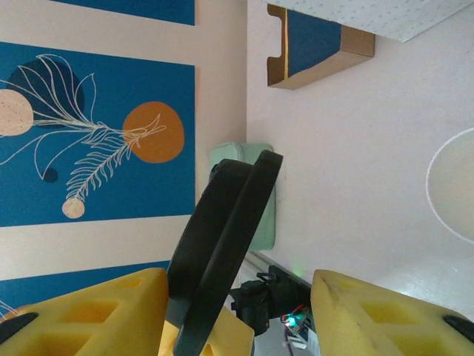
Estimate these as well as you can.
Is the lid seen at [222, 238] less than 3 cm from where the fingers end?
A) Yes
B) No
A
